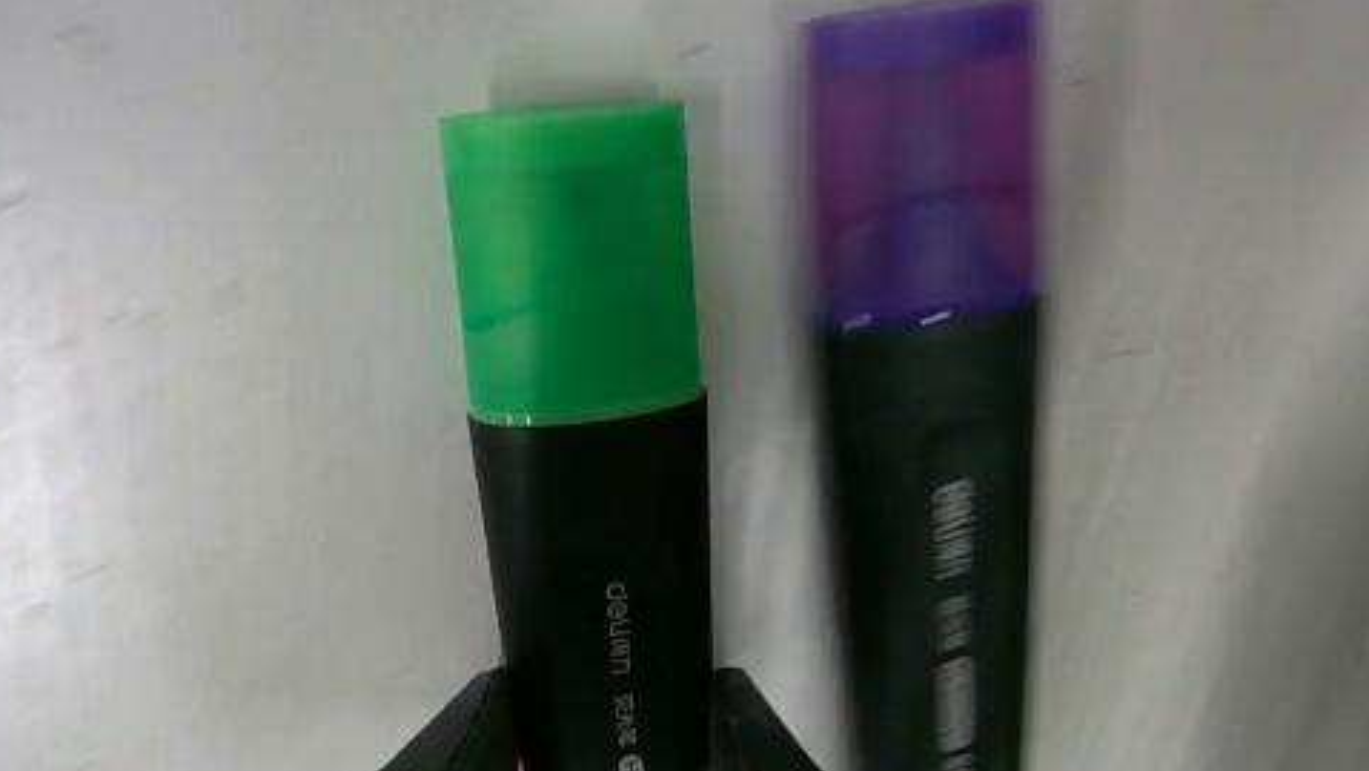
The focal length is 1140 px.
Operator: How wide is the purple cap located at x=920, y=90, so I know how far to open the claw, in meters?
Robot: approximately 0.023 m
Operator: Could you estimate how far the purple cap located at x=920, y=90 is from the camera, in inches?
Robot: approximately 4.5 in
